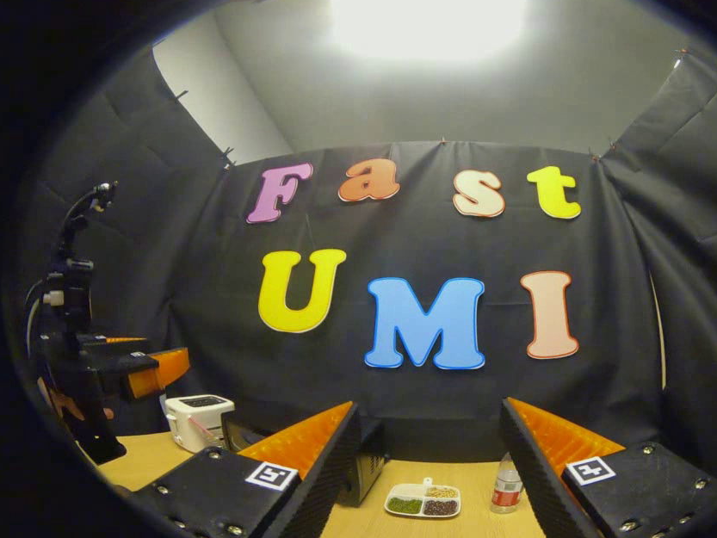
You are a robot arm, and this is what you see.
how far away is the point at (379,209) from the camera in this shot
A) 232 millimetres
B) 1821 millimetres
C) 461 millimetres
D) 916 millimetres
D
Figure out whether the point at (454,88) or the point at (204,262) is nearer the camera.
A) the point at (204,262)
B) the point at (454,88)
A
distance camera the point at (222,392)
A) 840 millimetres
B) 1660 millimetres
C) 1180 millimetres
A
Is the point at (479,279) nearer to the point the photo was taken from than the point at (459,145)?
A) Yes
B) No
A
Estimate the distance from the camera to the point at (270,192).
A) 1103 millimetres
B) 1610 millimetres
A
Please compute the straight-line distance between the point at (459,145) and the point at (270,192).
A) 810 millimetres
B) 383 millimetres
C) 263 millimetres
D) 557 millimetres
A
